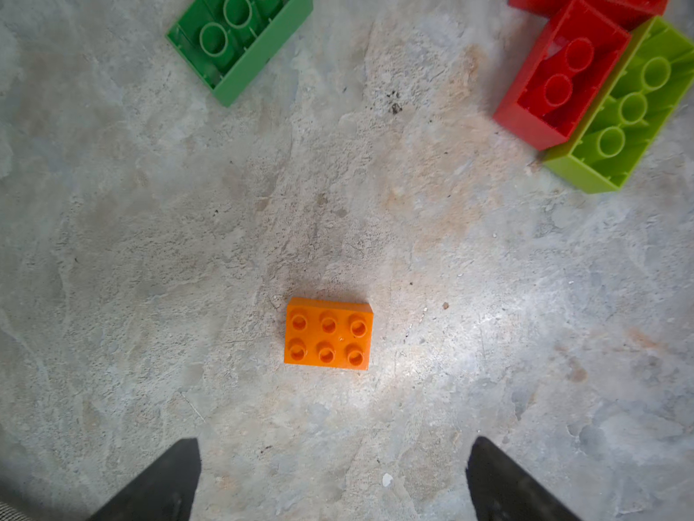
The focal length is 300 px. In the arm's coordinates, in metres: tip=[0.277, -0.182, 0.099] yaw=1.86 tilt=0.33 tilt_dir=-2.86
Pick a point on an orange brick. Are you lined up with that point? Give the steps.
Orange brick: pixel (329, 329)
Going straight down, the gripper lands at: (334, 358)
Error right in the image ≈ -0.002 m
Error up in the image ≈ 0.014 m
Image right, in the arm's axes = (cos(yaw), sin(yaw)) = (cos(1.86), sin(1.86)) = (-0.285, 0.958)
Image up, in the arm's axes = (-sin(yaw), cos(yaw)) = (-0.958, -0.285)
Move = error right · image right + error up · image up = -0.002 · (-0.285, 0.958) + 0.014 · (-0.958, -0.285) = (-0.013, -0.006) m
Target = tip + move = (0.277, -0.182) + (-0.013, -0.006) = (0.264, -0.188) m
Distance to move = √((-0.013)² + (-0.006)²) = 0.014 m
Lined up (within 0.02 m)? 0.014 < 0.02, so yes
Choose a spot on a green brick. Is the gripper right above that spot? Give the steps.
Green brick: pixel (660, 65)
Going straight down, the gripper lands at: (334, 358)
Error right in the image ≈ 0.155 m
Error up in the image ≈ 0.135 m
Image right, in the arm's axes = (cos(yaw), sin(yaw)) = (cos(1.86), sin(1.86)) = (-0.285, 0.958)
Image up, in the arm's axes = (-sin(yaw), cos(yaw)) = (-0.958, -0.285)
Move = error right · image right + error up · image up = 0.155 · (-0.285, 0.958) + 0.135 · (-0.958, -0.285) = (-0.174, 0.110) m
Target = tip + move = (0.277, -0.182) + (-0.174, 0.110) = (0.103, -0.072) m
Distance to move = √((-0.174)² + 0.110²) = 0.206 m
Lined up (within 0.02 m)? 0.206 ≥ 0.02, so no
